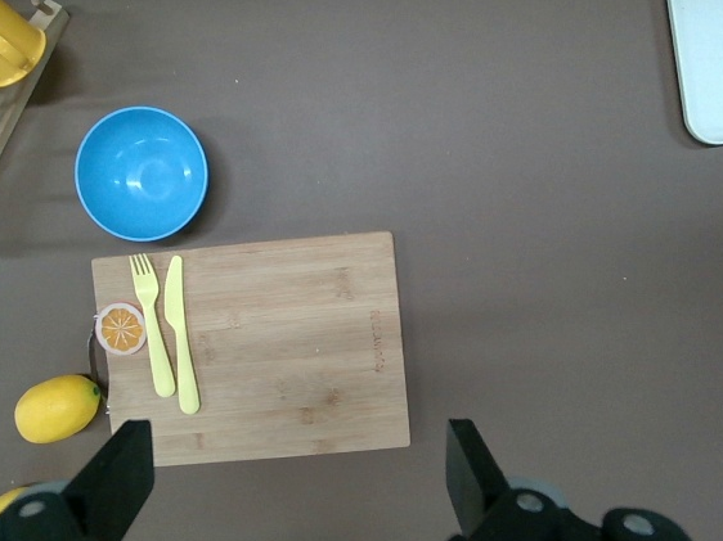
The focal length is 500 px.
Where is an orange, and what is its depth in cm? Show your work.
Position in the image: (120, 323)
Edges: (120, 302), (120, 354)
Size in the image = 354 - 302 = 52 px
Physical size ≈ 5.6 cm
Distance from the camera = focal length * physical size / size in the image = 500 * 5.6 / 52 = 53.8 cm
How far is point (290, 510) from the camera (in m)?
0.561
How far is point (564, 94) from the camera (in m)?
0.537
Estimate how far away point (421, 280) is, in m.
0.548
